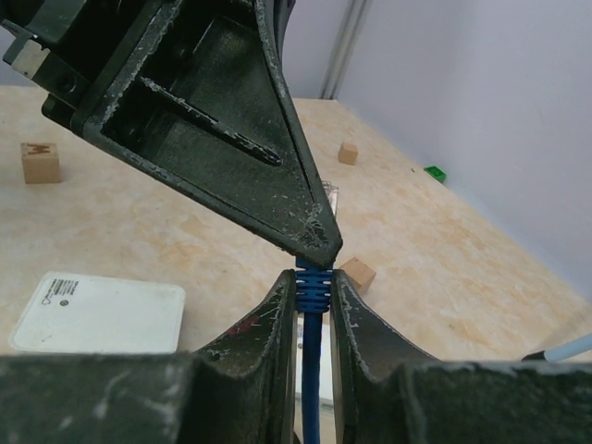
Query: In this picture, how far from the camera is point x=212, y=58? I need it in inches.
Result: 5.3 in.
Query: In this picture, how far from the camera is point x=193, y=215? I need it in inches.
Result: 17.6 in.
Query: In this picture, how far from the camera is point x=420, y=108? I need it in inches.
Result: 29.3 in.
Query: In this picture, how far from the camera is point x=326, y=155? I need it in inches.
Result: 25.8 in.
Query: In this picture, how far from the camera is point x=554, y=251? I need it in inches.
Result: 23.3 in.
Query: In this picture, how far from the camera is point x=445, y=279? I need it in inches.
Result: 18.9 in.
